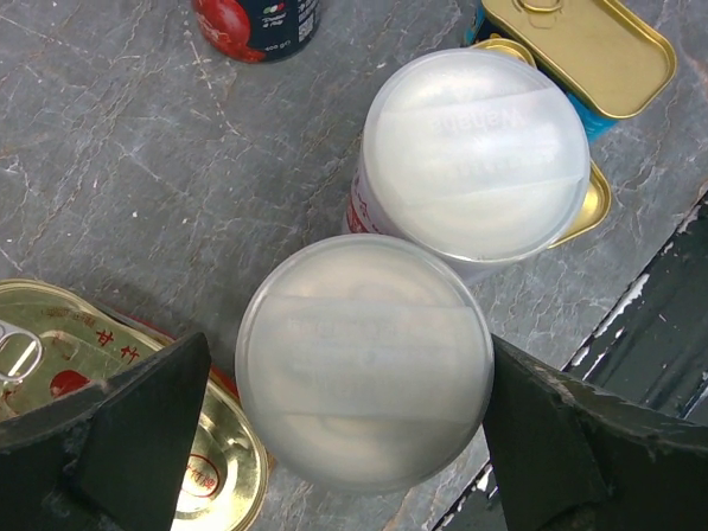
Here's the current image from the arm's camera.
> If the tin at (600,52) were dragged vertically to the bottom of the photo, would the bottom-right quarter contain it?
yes
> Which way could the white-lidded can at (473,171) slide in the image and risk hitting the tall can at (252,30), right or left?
left
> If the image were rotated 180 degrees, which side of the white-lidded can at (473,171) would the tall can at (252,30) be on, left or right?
right
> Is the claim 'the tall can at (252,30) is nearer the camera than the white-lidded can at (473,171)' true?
no
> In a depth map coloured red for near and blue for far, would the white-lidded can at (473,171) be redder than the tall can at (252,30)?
yes
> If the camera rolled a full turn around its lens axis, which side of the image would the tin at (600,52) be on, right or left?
right
